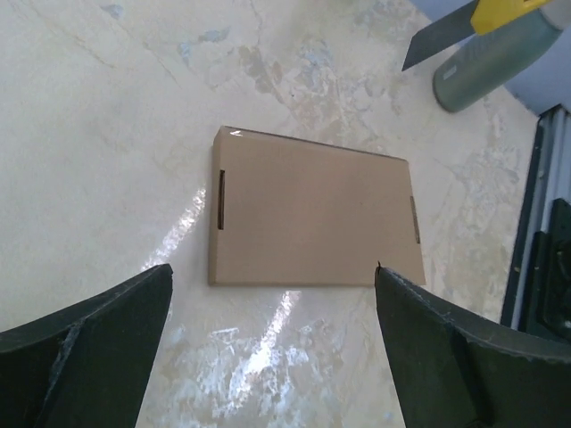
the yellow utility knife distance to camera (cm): 13
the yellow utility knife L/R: right
